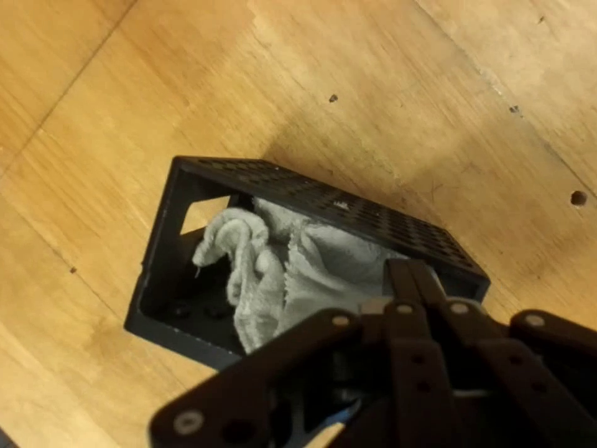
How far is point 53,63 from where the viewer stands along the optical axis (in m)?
0.333

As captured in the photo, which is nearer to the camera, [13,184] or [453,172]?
[453,172]

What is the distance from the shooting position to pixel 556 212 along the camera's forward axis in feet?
0.921

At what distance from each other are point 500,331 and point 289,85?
0.229 metres

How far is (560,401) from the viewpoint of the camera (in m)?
0.081

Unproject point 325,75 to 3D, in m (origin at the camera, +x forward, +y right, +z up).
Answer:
(0.297, 0.018, 0.097)

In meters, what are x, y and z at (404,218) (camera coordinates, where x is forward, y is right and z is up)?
(0.271, 0.064, 0.003)

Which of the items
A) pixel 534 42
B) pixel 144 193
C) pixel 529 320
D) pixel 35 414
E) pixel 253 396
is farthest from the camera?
pixel 35 414

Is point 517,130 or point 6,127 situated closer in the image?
point 517,130

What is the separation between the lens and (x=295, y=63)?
30.0 cm

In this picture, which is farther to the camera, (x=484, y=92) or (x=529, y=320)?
(x=484, y=92)

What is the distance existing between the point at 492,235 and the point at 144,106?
0.825 ft

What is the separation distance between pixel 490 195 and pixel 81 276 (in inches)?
11.79

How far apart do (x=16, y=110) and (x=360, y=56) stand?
0.251 meters

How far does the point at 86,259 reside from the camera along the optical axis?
13.78 inches

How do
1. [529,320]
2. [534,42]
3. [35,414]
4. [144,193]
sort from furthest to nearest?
[35,414], [144,193], [534,42], [529,320]

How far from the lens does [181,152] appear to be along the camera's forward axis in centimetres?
32.3

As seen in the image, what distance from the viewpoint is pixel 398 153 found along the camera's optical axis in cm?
29.5

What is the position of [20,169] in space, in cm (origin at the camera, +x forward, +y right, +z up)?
(35.0, -20.5, 4.0)

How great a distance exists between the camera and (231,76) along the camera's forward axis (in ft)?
1.014

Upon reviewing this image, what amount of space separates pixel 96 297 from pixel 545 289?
12.58 inches

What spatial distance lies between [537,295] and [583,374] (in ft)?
0.673

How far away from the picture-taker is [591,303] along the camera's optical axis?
28.4 centimetres
